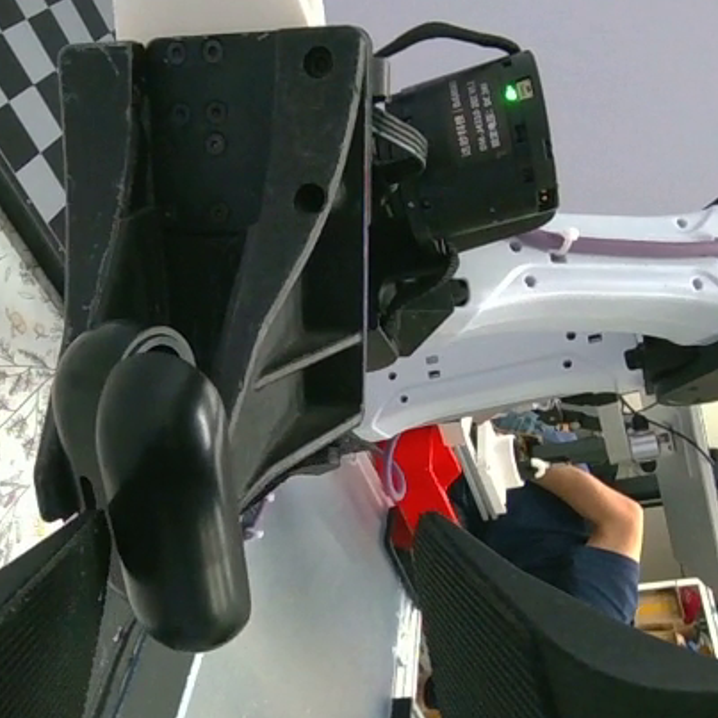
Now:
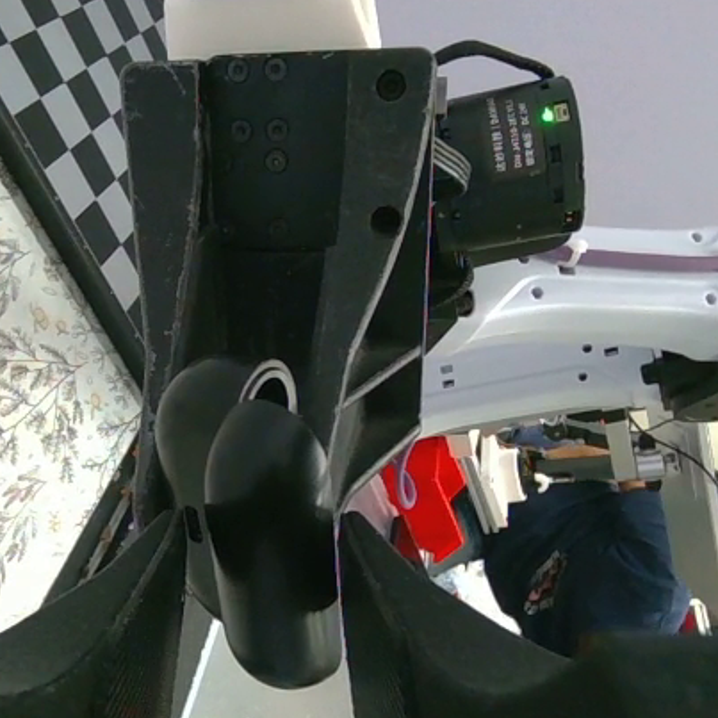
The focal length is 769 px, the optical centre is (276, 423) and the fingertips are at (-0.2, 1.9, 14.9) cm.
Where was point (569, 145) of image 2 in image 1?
[534, 122]
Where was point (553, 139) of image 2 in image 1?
[517, 118]
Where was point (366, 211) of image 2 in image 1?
[290, 188]
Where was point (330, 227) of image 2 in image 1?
[256, 205]
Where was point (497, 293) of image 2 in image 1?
[491, 282]
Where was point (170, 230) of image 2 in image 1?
[99, 209]
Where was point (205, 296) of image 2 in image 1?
[134, 276]
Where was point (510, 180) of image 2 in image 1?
[477, 164]
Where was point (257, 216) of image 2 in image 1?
[198, 200]
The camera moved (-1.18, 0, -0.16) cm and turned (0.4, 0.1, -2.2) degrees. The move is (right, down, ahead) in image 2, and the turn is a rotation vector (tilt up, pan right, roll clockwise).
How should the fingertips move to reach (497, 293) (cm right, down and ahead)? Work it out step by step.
In image 1: (491, 282)
Lens distortion: small
Corrected for the turn = (491, 282) rotated by (-0.4, -0.1, 2.2) degrees = (494, 296)
Shift in x = 494 - 497 = -3 px, too small to triangulate
Estimated depth ≈ 35.2 cm
Right of the camera = (x - centre x) · depth / focal length = (497 - 276) · 35.2 / 769 = 10.1 cm
Down from the camera = (y - centre y) · depth / focal length = (293 - 423) · 35.2 / 769 = -6.0 cm
Offset = (right, down, depth) - fingertips = (10.1, -6.0, 35.2) - (-0.2, 1.9, 14.9) = (10.3, -7.9, 20.3) cm
Between the fingers? no
